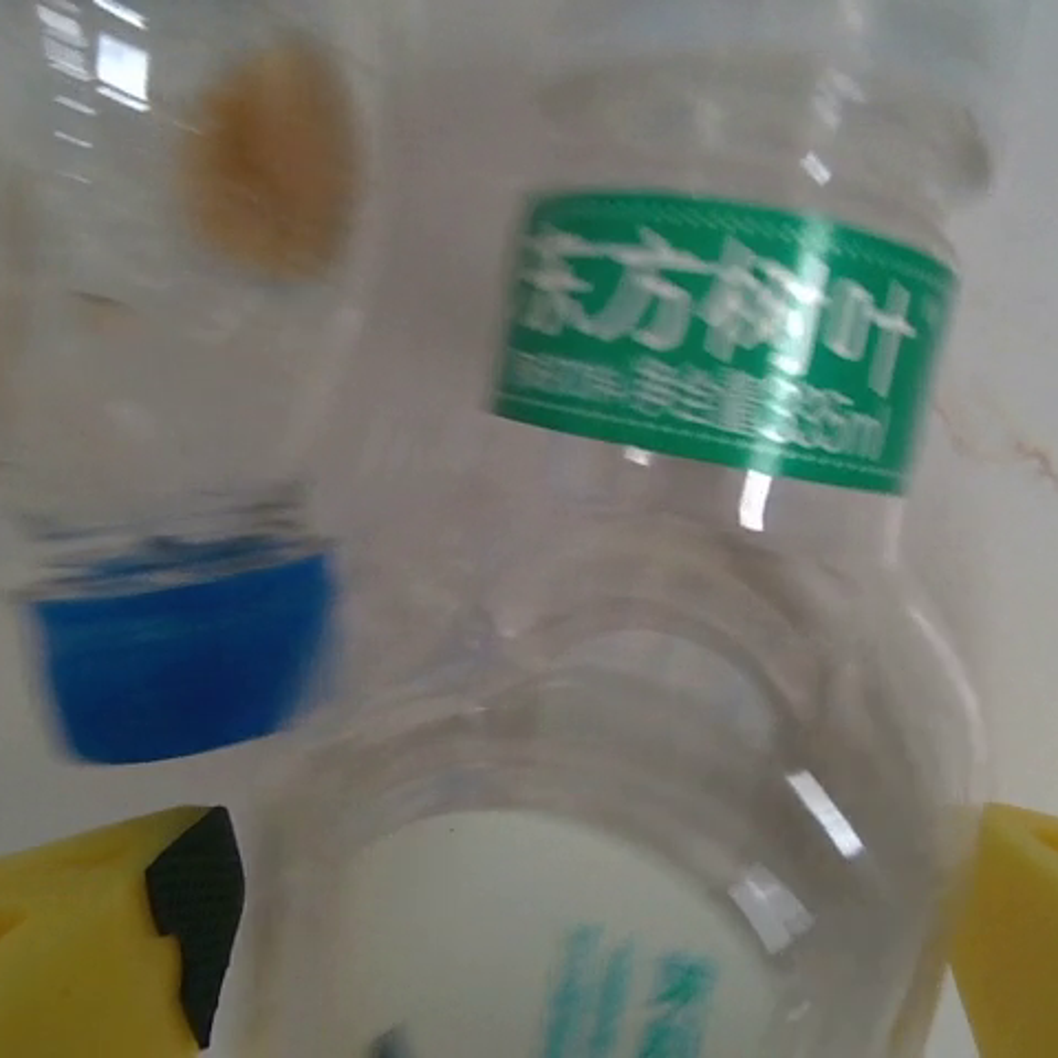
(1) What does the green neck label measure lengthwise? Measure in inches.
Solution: 1.3 in.
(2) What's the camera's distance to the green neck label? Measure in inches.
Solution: 2.5 in.
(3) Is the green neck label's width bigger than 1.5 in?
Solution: No.
